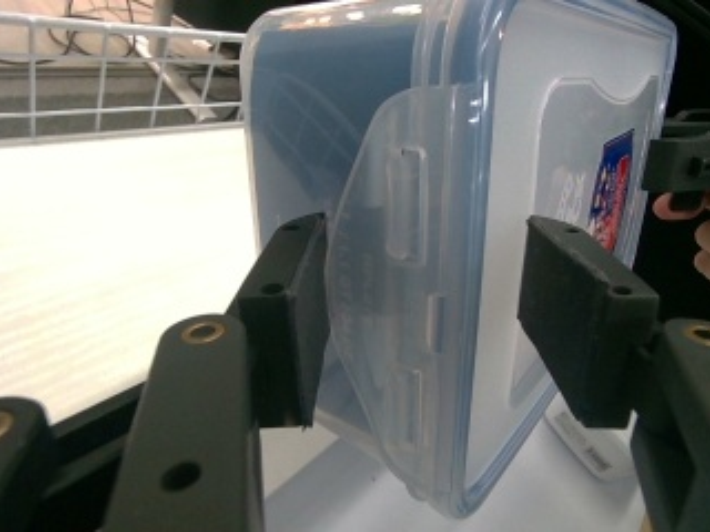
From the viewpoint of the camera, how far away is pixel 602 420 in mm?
86

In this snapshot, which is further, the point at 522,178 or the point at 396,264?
the point at 522,178

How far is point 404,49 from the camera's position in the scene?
0.347 ft

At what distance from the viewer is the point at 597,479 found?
1.564ft

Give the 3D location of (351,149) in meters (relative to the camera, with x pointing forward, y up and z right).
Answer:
(0.129, 0.031, -0.001)

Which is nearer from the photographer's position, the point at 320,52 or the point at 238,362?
the point at 238,362

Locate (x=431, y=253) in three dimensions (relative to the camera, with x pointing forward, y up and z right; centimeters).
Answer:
(11.2, 0.3, 1.8)

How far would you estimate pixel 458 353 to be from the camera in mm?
121

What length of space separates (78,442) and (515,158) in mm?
119

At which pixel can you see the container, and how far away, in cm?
(480, 167), 10.0 cm

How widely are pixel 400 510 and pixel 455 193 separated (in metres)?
0.342

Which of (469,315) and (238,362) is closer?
(238,362)

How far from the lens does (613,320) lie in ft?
0.259

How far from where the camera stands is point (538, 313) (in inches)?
4.33

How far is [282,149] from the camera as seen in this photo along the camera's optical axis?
5.88 inches

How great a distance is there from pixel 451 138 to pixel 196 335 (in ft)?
0.207

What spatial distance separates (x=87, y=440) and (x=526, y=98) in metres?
0.126

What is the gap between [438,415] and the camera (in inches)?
5.21
